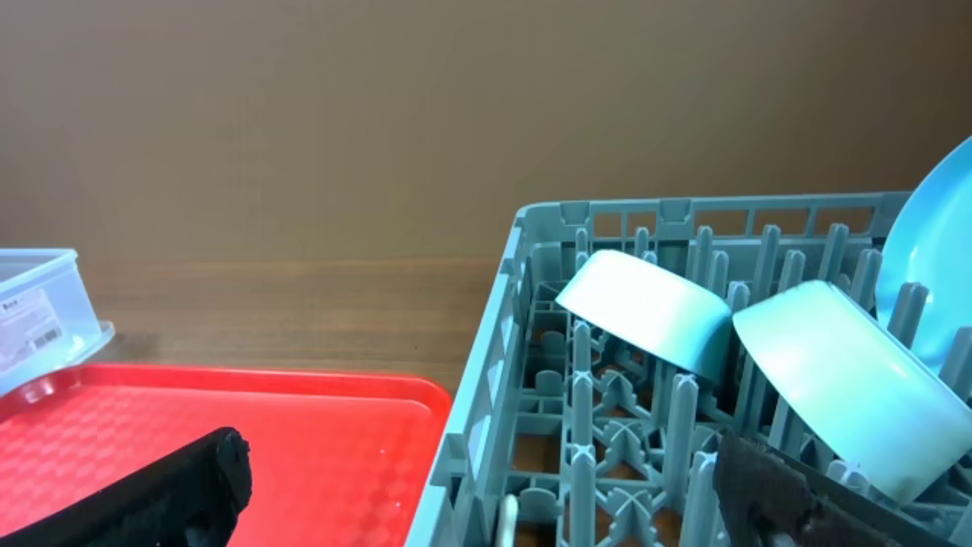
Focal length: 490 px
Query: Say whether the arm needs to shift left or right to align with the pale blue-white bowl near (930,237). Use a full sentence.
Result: Relative to the end effector, the pale blue-white bowl near (930,237) falls on the right.
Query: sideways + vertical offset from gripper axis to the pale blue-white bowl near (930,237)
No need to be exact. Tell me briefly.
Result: Shift 33 cm right and 5 cm down.
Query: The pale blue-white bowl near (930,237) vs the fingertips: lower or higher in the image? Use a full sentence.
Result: The pale blue-white bowl near (930,237) is higher in the image.
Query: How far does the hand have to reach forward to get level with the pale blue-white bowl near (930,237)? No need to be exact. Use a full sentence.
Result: The gripper's remaining advance to be level with the pale blue-white bowl near (930,237) is 26 cm.
